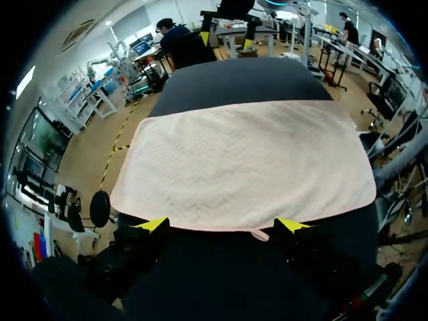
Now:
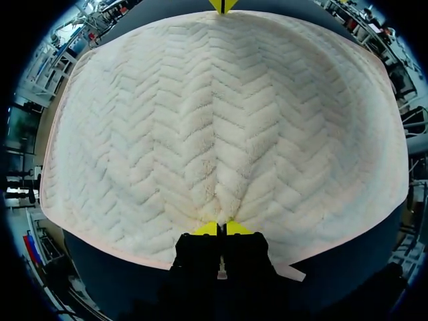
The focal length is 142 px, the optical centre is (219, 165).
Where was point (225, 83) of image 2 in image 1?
[226, 157]
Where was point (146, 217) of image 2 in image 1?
[193, 206]
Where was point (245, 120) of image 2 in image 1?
[232, 171]
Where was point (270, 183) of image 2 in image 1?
[241, 193]
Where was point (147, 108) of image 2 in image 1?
[196, 165]
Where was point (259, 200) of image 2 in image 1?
[237, 199]
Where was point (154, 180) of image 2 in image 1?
[199, 192]
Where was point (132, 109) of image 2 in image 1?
[189, 165]
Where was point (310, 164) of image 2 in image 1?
[259, 185]
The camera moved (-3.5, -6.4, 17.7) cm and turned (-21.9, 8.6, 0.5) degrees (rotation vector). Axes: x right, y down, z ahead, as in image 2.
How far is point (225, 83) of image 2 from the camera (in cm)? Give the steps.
In image 1: (226, 157)
Lens distortion: too large to triangulate
Estimated depth ≈ 10.2 cm
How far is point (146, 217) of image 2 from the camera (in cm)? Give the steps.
In image 1: (193, 206)
Lens distortion: too large to triangulate
Estimated depth ≈ 9.6 cm
